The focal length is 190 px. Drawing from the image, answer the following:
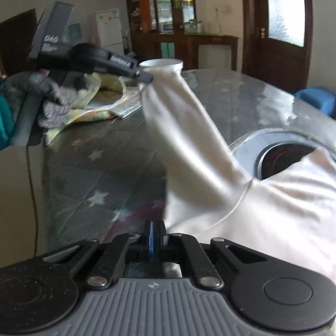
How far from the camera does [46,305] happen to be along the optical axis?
35 mm

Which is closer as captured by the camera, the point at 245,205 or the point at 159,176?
the point at 245,205

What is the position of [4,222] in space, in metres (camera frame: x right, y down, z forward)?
(-0.245, 0.078, 0.200)

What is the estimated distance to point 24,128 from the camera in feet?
0.620

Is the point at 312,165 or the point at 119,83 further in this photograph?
the point at 119,83

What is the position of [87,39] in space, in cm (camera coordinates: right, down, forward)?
(-175.1, -297.0, 334.4)

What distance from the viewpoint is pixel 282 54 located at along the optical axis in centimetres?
163.4

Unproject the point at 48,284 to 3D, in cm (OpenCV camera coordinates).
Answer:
(-3.8, 3.7, 4.4)

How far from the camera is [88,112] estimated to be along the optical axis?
364 millimetres

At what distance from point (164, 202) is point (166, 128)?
92 mm

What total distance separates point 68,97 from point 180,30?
3.381m

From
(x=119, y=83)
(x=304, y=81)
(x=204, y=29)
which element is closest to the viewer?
(x=119, y=83)

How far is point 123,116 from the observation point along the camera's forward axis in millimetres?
385

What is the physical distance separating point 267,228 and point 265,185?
0.060m

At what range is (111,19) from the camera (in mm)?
2992

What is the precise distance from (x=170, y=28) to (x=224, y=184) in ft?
15.463

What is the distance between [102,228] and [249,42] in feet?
8.371

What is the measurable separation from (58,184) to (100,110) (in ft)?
0.663

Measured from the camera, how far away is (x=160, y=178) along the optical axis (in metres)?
0.249

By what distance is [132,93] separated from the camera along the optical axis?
484 millimetres

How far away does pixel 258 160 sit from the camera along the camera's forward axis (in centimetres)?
27.1

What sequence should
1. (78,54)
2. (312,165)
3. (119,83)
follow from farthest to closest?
1. (119,83)
2. (312,165)
3. (78,54)

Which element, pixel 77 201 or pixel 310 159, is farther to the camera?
pixel 310 159
